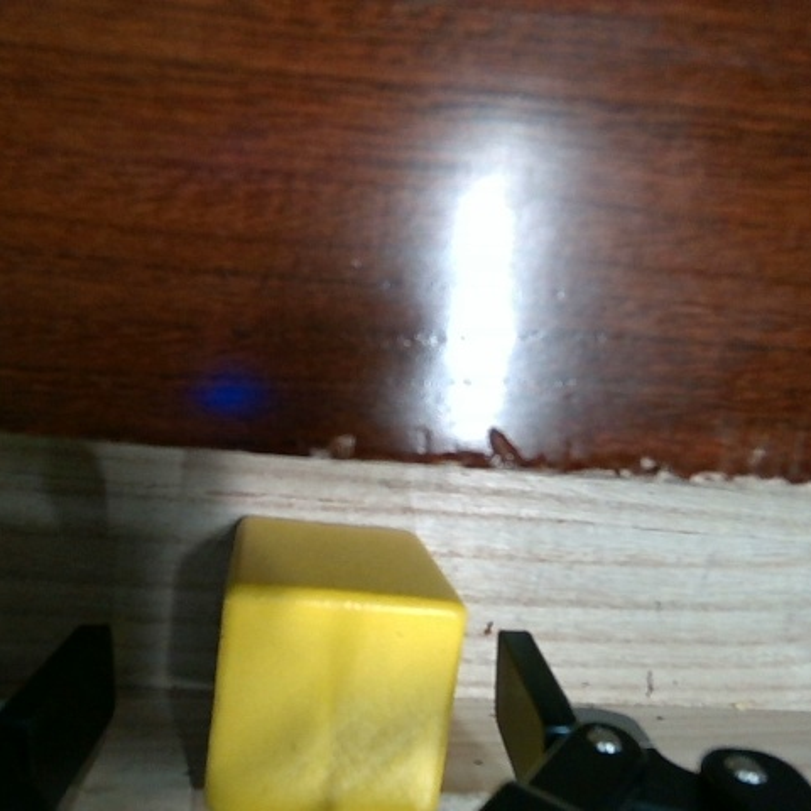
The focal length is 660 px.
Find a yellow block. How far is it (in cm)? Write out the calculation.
Pixel: (343, 624)
Edge pixels: (219, 661), (453, 685)
Apparent size = √((453 − 219)² + (685 − 661)²) = 235 px
Real size ≈ 4.8 cm
Depth = focal length × real size / apparent size = 660 × 4.8 / 235 = 13.5 cm
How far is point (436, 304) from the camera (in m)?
0.09
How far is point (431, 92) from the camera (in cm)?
8.3
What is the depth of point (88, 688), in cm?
13.6
